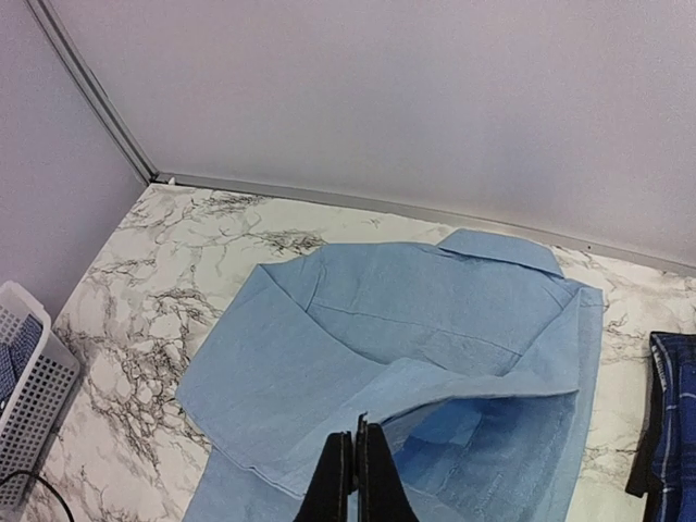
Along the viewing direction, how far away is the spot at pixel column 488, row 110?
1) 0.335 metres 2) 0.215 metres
1
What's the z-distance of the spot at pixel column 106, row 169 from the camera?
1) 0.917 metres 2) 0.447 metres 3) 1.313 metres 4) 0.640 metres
4
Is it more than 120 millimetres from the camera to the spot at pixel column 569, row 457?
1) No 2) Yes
2
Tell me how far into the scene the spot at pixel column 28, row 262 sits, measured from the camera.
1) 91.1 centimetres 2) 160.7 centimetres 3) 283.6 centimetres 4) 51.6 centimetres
4
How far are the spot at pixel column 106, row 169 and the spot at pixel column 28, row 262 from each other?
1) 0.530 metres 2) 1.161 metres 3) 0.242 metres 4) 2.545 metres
3
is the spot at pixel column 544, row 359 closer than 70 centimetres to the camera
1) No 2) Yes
2
